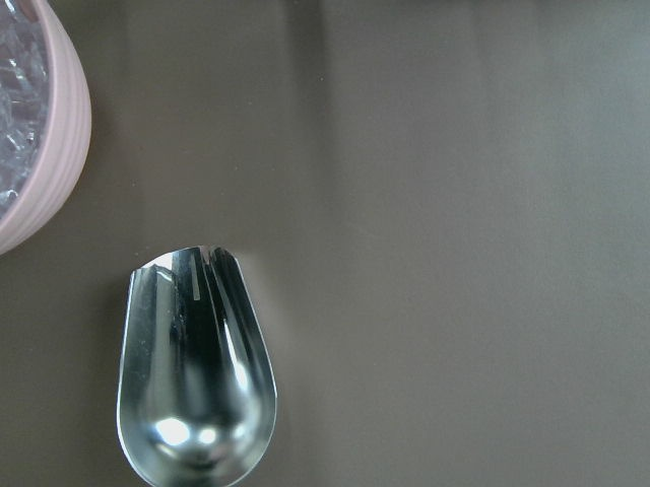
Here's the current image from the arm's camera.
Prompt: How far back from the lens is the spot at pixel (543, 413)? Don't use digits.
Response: Three hundred five millimetres.

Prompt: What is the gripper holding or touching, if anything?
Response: No gripper fingers are in view, so the photo doesn't show for certain whether it is holding anything.

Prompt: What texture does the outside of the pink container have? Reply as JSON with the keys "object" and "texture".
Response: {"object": "pink container", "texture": "ribbed"}

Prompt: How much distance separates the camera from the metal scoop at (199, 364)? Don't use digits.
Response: Two hundred ninety-six millimetres.

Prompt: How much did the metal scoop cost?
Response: The photo can't show what the scoop cost, so I can't tell.

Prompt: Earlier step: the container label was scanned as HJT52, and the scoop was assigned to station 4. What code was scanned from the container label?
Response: HJT52

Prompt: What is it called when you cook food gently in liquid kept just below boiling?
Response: Simmering

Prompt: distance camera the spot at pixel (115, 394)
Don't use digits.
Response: Three hundred nineteen millimetres.

